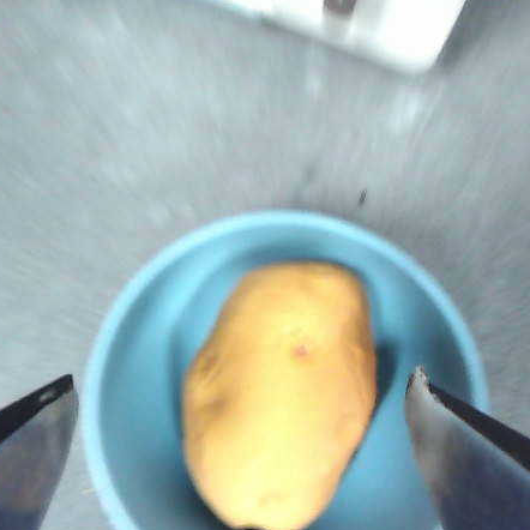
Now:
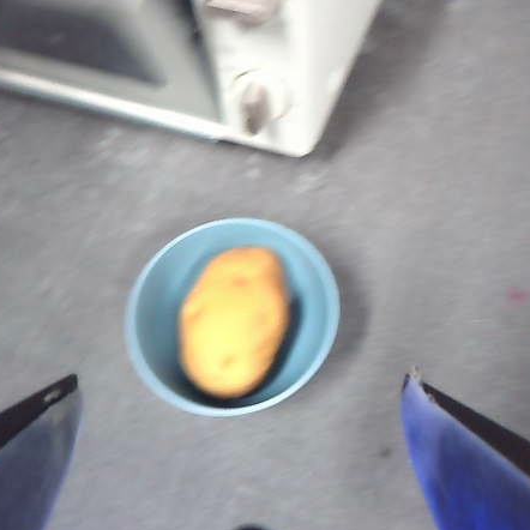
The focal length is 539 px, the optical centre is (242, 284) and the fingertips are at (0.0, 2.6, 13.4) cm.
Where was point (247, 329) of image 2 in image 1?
[312, 447]
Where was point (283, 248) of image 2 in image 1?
[365, 262]
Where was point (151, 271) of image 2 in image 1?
[128, 308]
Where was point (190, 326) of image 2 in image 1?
[203, 423]
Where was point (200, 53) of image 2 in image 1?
out of view
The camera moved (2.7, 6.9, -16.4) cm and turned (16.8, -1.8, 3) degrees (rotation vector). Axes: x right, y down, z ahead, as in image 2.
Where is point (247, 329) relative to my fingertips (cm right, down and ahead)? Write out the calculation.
In image 1: (312, 447)
Lens distortion: small
With the camera's turn undone = (312, 447) rotated by (-16.8, 1.8, -3) degrees = (356, 639)
Disparity in y = 639 − 329 = 310 px
Pixels from centre = 639 − 284 = 355 px
Depth = (focal length × move down − pixels from centre × move ahead) ÷ disparity = (539 × 6.9 − 355 × (-16.4)) ÷ 310 = (3719.1 − (-5822)) ÷ 310 = 9541.1 ÷ 310 = 30.8 cm
Right of the camera = (x − centre x) × depth ÷ focal length = (247 − 242) × 30.8 ÷ 539 = 0.3 cm
Down from the camera = (y − centre y) × depth ÷ focal length = (329 − 284) × 30.8 ÷ 539 = 2.6 cm
Offset = (right, down, depth) − fingertips = (0.3, 2.6, 30.8) − (0.0, 2.6, 13.4) = (0.3, 0.0, 17.4) cm
Between the fingers? no
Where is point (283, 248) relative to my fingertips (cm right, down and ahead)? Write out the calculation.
In image 1: (365, 262)
Lens distortion: small
With the camera's turn undone = (365, 262) rotated by (-16.8, 1.8, -3) degrees = (390, 416)
Disparity in y = 416 − 248 = 168 px
Pixels from centre = 416 − 284 = 132 px
Depth = (focal length × move down − pixels from centre × move ahead) ÷ disparity = (539 × 6.9 − 132 × (-16.4)) ÷ 168 = (3719.1 − (-2164.8)) ÷ 168 = 5883.9 ÷ 168 = 35.0 cm
Right of the camera = (x − centre x) × depth ÷ focal length = (283 − 242) × 35.0 ÷ 539 = 2.7 cm
Down from the camera = (y − centre y) × depth ÷ focal length = (248 − 284) × 35.0 ÷ 539 = -2.3 cm
Offset = (right, down, depth) − fingertips = (2.7, -2.3, 35.0) − (0.0, 2.6, 13.4) = (2.7, -4.9, 21.6) cm
Between the fingers? no
